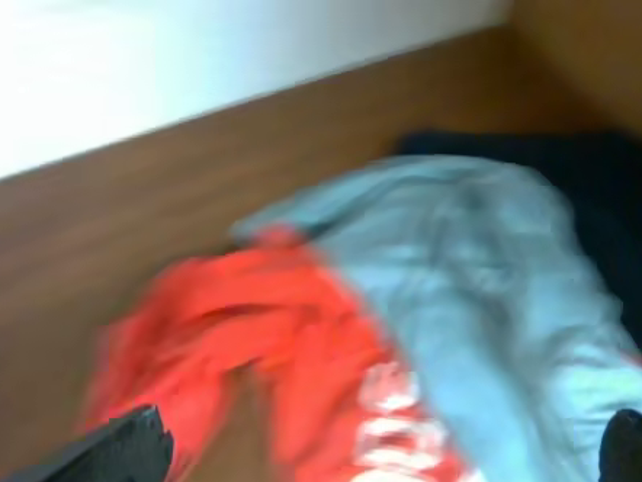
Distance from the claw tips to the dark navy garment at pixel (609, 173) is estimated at 43.0 centimeters.
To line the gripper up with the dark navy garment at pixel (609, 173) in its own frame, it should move 21.3 centimeters to the right and 3.9 centimeters down.
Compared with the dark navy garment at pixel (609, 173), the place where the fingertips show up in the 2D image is lower.
